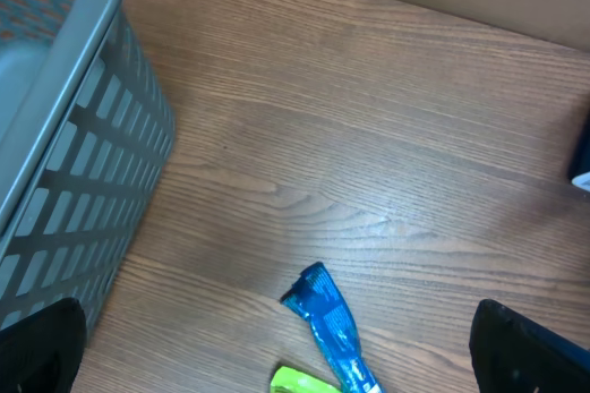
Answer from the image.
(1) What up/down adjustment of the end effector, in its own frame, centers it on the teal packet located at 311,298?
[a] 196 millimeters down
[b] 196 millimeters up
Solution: a
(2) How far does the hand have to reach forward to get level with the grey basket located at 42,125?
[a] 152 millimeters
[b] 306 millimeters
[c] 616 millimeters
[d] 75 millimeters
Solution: d
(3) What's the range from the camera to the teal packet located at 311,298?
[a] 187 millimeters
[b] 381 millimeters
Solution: b
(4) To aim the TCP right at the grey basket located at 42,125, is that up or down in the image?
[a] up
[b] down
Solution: a
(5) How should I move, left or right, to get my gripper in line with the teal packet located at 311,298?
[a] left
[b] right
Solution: b
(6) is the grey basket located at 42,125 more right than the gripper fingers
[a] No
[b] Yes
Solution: a
